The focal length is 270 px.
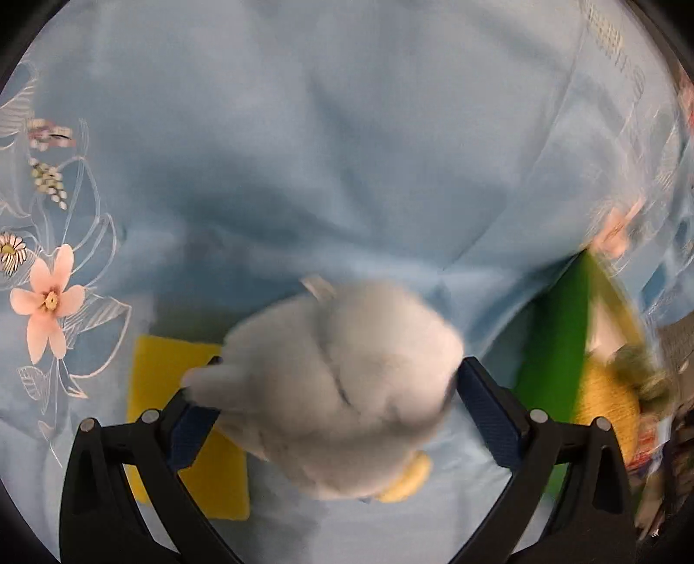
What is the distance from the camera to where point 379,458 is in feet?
0.271

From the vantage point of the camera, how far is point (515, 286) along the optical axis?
21.9cm

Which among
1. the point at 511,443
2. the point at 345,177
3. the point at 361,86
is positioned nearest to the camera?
the point at 511,443

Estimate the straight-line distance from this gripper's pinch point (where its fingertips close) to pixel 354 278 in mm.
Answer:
74

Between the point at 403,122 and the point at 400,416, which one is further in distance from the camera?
the point at 403,122

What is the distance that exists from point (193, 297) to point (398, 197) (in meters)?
0.146

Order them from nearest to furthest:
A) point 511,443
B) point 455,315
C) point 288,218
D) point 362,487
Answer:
point 511,443 → point 362,487 → point 288,218 → point 455,315

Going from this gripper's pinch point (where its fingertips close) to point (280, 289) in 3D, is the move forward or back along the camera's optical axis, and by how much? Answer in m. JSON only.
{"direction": "forward", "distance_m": 0.044}

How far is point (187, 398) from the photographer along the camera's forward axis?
0.238 feet

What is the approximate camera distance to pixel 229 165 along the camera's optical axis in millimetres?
129

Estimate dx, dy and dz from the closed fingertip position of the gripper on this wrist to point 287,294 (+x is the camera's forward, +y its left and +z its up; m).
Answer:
(0.044, 0.040, 0.027)

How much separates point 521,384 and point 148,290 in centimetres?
27.1

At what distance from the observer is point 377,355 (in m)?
0.081

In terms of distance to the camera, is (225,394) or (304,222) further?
(304,222)

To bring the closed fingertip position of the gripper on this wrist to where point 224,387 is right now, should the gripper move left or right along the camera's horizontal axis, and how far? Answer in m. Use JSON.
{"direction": "left", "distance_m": 0.041}

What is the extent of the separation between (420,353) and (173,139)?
16.1cm

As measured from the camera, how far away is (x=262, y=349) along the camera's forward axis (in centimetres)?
8.5

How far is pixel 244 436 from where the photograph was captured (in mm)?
86

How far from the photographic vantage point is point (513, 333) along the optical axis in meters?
0.200

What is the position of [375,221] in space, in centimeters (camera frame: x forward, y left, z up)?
(16.8, -1.7, 4.0)

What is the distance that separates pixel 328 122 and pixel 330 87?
0.062 feet

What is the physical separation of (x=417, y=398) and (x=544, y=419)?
46 millimetres

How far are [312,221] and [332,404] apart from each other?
0.118 metres

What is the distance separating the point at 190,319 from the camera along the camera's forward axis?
14.9 centimetres

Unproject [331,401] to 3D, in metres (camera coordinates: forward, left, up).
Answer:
(0.080, 0.006, -0.038)

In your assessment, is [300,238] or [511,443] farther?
[300,238]

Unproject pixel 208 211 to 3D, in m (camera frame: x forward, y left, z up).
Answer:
(0.154, 0.092, 0.048)
